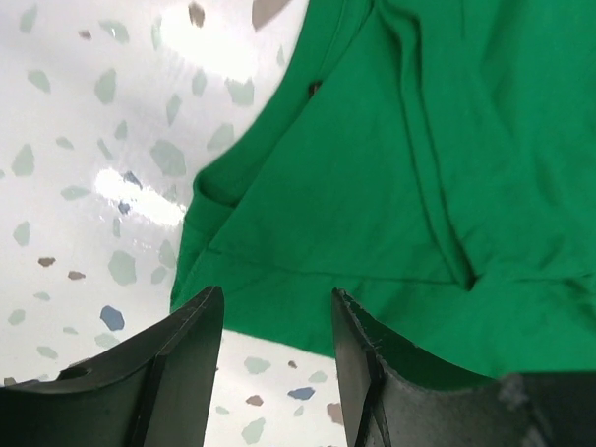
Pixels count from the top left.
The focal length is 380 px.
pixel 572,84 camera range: 19.6 centimetres
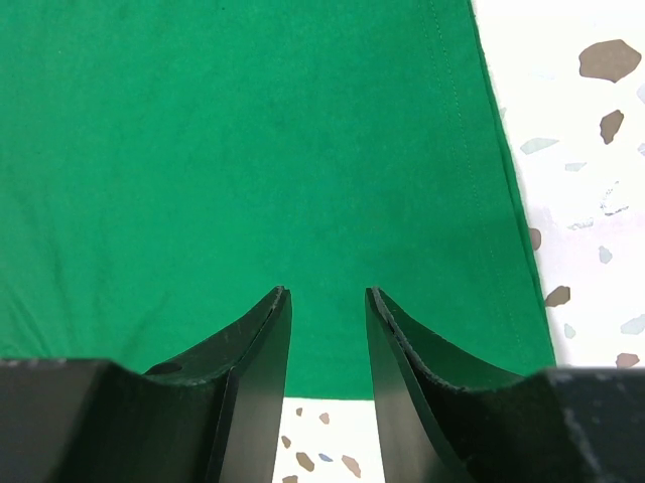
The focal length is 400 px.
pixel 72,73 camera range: 27.8 centimetres
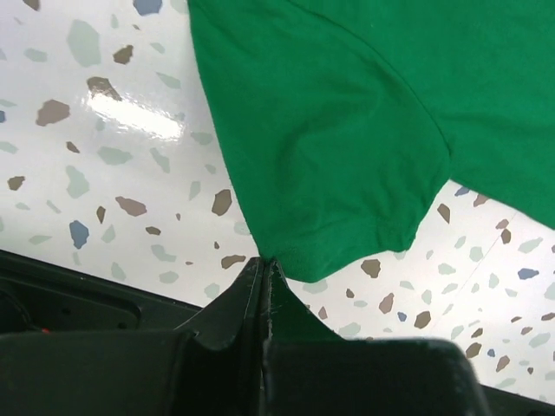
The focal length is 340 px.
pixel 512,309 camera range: 30.3 centimetres
